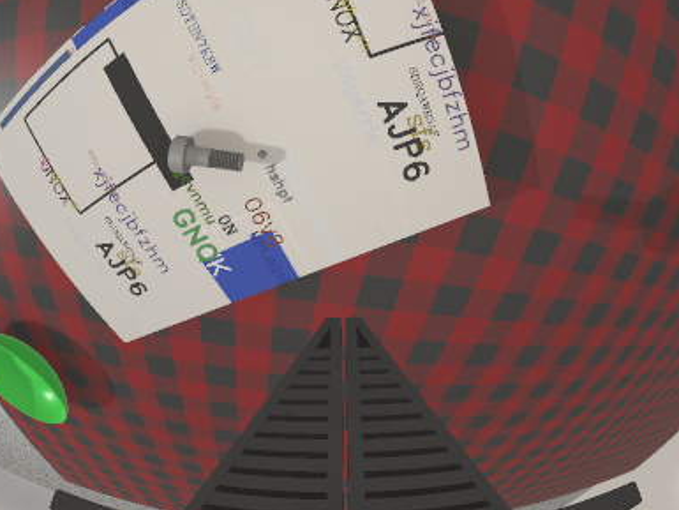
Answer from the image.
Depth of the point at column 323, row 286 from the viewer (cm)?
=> 21.9 cm
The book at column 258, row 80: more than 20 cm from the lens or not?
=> No
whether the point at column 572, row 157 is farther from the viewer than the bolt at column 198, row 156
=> Yes
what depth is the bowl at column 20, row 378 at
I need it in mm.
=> 259 mm
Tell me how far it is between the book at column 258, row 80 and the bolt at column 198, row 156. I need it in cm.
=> 3.7 cm
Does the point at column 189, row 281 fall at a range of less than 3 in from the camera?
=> No
